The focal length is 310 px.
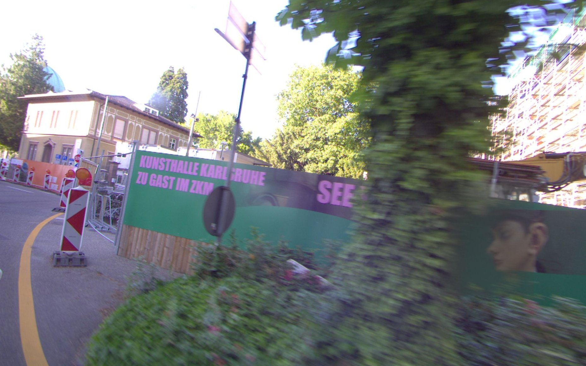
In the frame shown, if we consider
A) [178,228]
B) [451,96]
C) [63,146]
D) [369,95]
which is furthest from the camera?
[63,146]

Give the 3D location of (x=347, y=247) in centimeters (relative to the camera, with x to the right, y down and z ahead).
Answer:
(85, 97, 481)

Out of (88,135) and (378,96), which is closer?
(378,96)

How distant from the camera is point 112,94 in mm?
40465

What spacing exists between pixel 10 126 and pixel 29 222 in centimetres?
4926

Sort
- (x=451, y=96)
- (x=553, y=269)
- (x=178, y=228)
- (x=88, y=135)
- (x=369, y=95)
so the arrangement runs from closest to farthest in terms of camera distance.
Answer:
(x=451, y=96), (x=369, y=95), (x=553, y=269), (x=178, y=228), (x=88, y=135)

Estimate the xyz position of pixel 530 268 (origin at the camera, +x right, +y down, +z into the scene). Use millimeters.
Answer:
(3213, 1110, 4172)

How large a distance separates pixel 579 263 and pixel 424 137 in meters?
3.69

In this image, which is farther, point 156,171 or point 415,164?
point 156,171

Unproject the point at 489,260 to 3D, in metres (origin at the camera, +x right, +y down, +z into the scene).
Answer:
(2.74, 1.04, 4.30)

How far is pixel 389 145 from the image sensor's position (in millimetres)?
2125

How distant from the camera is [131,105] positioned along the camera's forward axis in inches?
1533

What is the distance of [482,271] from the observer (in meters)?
4.27

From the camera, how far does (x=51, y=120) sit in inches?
1583

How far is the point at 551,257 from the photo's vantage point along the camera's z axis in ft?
13.4

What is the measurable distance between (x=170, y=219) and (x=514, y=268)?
18.2 feet

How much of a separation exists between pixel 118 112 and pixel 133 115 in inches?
76.6

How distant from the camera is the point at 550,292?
4.05m

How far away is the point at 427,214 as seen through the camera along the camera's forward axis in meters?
1.94

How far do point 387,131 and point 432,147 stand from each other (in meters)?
0.31

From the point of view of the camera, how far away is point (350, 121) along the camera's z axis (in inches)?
90.8

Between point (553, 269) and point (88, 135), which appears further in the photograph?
point (88, 135)

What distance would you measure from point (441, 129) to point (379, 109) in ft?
1.38
